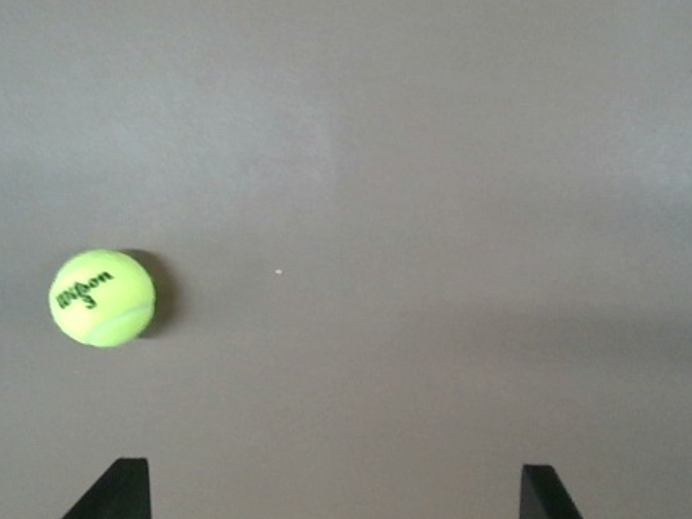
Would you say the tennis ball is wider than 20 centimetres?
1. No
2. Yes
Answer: 1
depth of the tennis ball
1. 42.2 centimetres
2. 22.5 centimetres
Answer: 1
